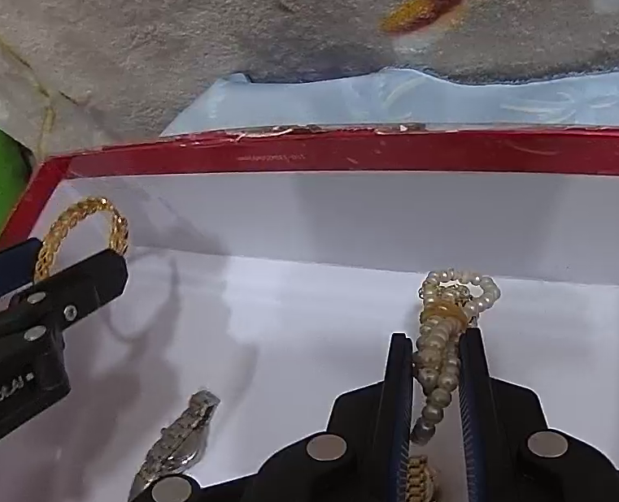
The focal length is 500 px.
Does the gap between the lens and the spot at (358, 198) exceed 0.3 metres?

No.

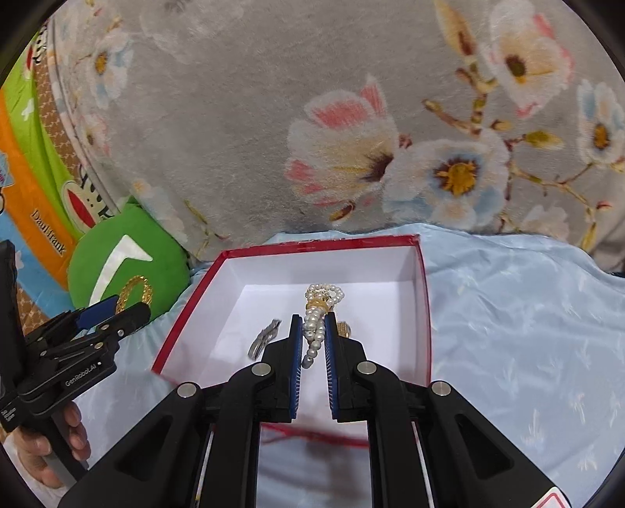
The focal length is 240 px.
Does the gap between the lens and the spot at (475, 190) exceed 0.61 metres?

No.

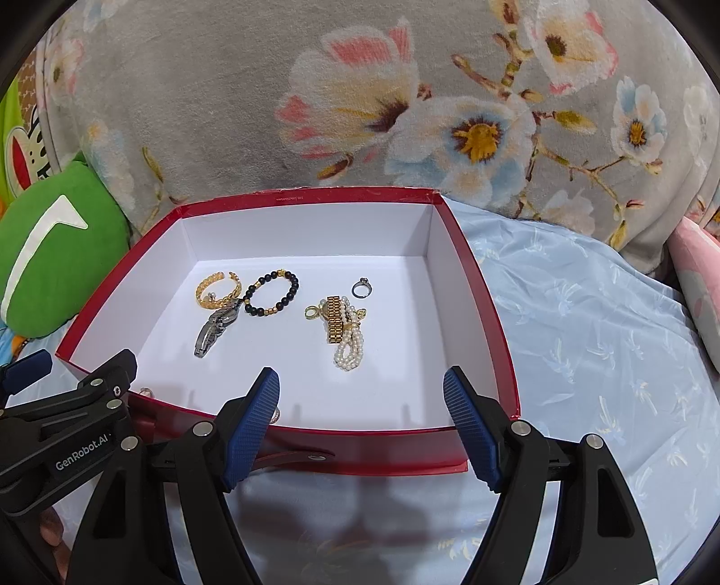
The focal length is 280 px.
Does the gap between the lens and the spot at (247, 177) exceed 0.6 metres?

No.

